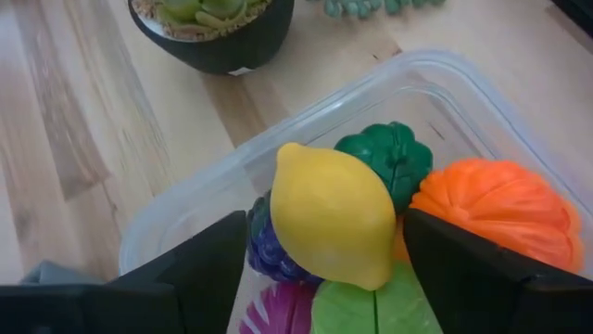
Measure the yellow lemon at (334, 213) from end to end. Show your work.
Actual size ≈ 4.5 cm
Opposite edges: (324, 279), (344, 153)
Apparent size = sqrt((344 - 324)^2 + (279 - 153)^2) = 128 px
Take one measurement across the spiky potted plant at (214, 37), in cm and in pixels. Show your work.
Actual size ≈ 8.1 cm
Opposite edges: (148, 37), (284, 37)
Apparent size = 284 - 148 = 136 px
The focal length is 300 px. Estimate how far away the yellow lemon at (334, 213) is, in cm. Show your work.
Depth = focal length * actual size / apparent size = 300 * 4.5 / 128 = 10.5 cm
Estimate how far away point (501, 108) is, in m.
0.18
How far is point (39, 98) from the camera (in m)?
0.25
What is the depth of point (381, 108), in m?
0.20
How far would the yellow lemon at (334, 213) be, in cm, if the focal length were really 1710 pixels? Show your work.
Depth = focal length * actual size / apparent size = 1710 * 4.5 / 128 = 60.1 cm
